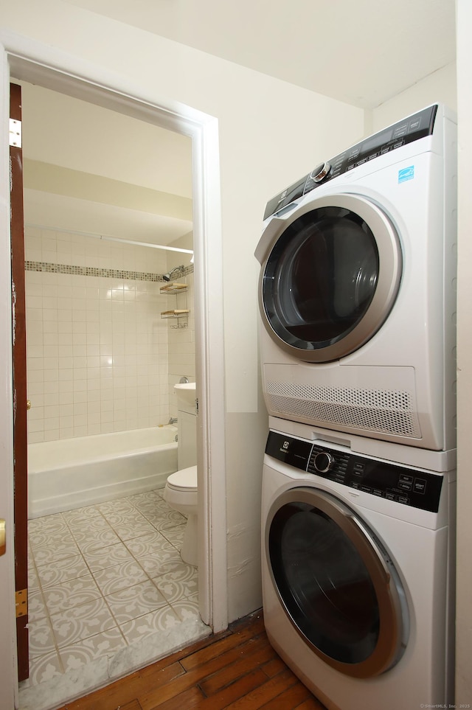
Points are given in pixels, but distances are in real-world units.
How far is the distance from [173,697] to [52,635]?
2.06 feet

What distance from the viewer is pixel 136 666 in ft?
4.28

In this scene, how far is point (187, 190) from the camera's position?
2.91m

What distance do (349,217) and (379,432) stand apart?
23.1 inches

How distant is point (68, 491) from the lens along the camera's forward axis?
2699 mm

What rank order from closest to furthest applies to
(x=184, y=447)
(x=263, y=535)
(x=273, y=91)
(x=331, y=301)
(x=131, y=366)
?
(x=331, y=301)
(x=263, y=535)
(x=273, y=91)
(x=184, y=447)
(x=131, y=366)

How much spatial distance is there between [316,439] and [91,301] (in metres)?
3.11

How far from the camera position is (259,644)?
1403 mm

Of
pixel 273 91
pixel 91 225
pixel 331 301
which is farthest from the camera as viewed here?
pixel 91 225

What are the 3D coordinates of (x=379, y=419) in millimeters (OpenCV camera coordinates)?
(375, 170, 921)

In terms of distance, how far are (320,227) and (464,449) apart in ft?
2.36

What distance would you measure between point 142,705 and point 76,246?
351cm

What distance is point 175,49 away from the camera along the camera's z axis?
138 cm

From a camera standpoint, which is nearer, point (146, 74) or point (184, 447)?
point (146, 74)

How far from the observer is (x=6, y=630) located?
3.41 feet

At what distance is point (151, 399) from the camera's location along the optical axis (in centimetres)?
395

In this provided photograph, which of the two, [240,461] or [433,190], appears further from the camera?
[240,461]

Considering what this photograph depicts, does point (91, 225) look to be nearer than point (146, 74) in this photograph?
No

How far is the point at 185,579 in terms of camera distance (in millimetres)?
1827

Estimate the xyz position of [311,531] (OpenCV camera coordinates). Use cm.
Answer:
(24, 56, 111)

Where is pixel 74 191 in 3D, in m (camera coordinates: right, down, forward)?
(-1.16, -1.18, 2.54)

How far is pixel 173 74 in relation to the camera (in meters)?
1.38

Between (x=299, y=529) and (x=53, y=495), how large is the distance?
2225 millimetres
